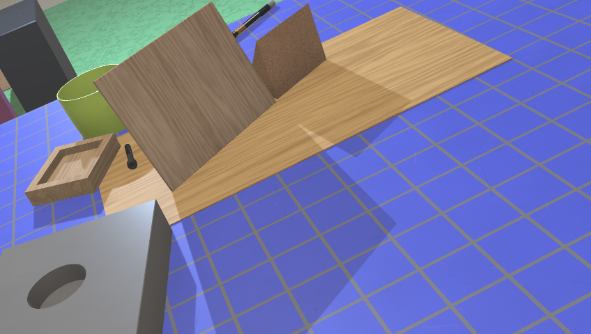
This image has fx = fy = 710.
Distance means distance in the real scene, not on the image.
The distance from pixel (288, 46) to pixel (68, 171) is 9.7 in.
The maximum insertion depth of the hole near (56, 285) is 0.6 in.
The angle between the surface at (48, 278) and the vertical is 1 degree.
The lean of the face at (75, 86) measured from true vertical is 1 degree.
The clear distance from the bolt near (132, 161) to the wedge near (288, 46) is 5.1 in.
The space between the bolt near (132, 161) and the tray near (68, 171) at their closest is 0.4 in.
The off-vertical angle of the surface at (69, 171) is 90 degrees.
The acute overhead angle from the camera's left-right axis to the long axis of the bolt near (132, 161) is 71 degrees.
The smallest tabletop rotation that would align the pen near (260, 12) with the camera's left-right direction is 57 degrees.
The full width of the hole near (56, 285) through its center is 1.7 in.
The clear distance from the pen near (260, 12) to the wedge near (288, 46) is 5.1 in.
